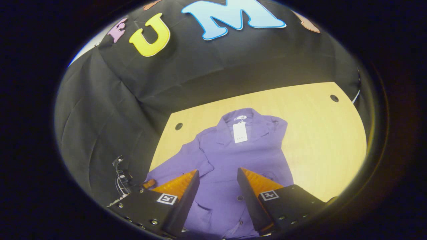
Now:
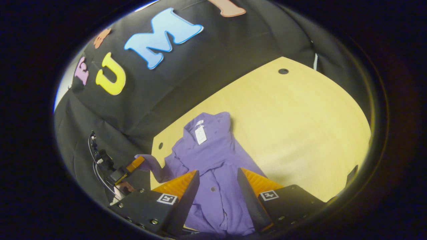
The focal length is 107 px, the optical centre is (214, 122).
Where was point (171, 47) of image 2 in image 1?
[242, 27]
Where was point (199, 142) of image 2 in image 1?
[236, 141]
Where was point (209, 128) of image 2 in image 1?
[254, 129]
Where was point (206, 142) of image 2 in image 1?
[246, 144]
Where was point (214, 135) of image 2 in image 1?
[259, 139]
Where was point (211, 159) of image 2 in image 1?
[250, 166]
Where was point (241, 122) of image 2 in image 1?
[290, 135]
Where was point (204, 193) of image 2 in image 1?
[225, 200]
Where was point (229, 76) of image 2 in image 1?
[285, 79]
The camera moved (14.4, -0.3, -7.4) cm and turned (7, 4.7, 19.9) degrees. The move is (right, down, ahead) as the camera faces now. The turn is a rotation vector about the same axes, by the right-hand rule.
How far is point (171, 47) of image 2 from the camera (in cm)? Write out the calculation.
Same point in image 1: (242, 27)
Lens distortion: too large to triangulate
Depth ~ 34.9 cm
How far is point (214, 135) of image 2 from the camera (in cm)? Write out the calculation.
Same point in image 1: (259, 139)
Lens distortion: too large to triangulate
Depth ~ 39.8 cm
